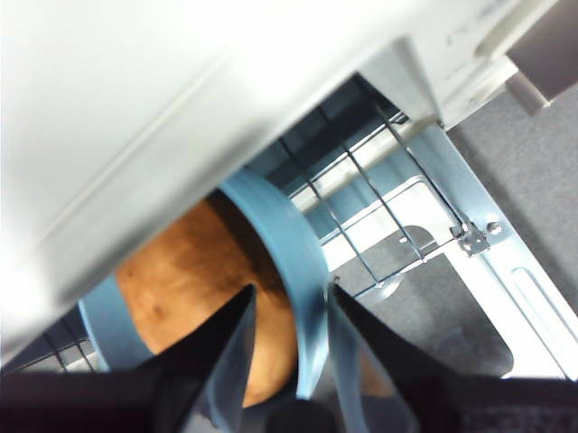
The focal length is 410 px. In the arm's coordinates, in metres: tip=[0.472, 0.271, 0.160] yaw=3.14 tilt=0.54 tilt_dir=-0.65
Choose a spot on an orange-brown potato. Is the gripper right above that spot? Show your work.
Orange-brown potato: at (189, 301)
Where the gripper would land: (325, 278)
Gap right in the picture ≈ -0.038 m
Gap up in the picture ≈ -0.006 m
Picture right, in the arm's axes = (cos(yaw), sin(yaw)) = (cos(3.14), sin(3.14)) = (-1.000, 0.002)
Picture up, in the arm's axes = (-sin(yaw), cos(yaw)) = (-0.002, -1.000)
Move = gap right * picture right + gap up * picture up = -0.038 * (-1.000, 0.002) + (-0.006) * (-0.002, -1.000) = (0.038, 0.006) m
Target = tip + move = (0.472, 0.271) + (0.038, 0.006) = (0.510, 0.277) m
Distance to move = sqrt(0.038^2 + 0.006^2) = 0.038 m
Lined up (within 0.02 m)? 0.038 >= 0.02, so no
